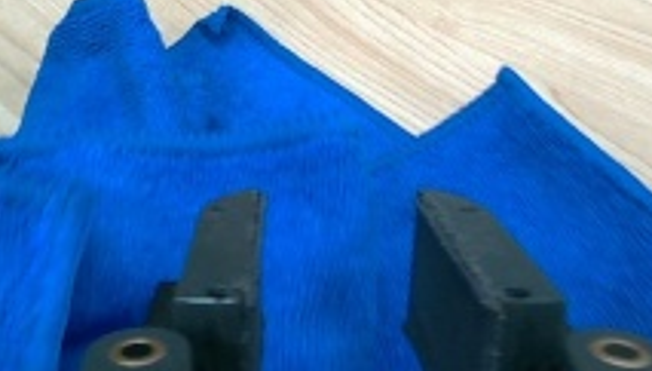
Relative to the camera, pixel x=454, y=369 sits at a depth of 8.3 centimetres.
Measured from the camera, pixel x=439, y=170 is 19.5 centimetres away.
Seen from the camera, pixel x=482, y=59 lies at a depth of 23.3 centimetres.
